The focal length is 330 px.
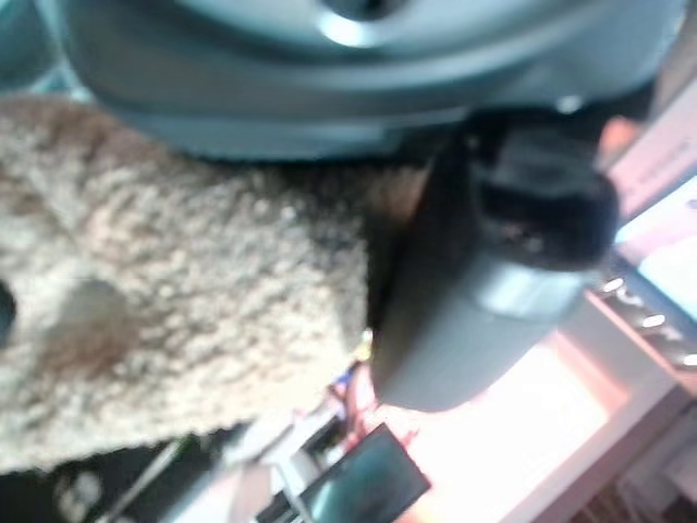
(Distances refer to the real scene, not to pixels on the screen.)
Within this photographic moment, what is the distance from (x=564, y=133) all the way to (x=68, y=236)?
9.3 cm

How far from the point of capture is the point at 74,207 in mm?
62

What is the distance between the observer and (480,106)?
0.052 meters

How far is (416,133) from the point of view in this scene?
57 millimetres

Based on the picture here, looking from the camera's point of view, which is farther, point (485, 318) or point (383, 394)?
point (383, 394)

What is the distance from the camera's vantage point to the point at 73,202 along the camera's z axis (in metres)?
0.062

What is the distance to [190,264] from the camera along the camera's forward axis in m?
0.065

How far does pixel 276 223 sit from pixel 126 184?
27 millimetres

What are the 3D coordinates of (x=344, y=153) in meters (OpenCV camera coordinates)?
(-0.004, -0.022, 0.060)

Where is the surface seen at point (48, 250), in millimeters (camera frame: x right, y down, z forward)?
(-64, -5, 67)

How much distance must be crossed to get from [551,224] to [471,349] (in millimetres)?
26

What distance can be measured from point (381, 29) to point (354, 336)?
0.056m

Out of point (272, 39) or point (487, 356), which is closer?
point (272, 39)

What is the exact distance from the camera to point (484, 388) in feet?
0.238

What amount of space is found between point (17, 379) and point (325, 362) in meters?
0.064

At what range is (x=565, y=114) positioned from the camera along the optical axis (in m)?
0.052

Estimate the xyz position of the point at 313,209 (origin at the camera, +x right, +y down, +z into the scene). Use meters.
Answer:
(-0.010, -0.013, 0.067)

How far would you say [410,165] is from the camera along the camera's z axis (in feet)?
0.218

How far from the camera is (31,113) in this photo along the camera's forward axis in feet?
0.201

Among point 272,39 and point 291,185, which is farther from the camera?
point 291,185

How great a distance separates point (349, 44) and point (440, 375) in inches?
2.39
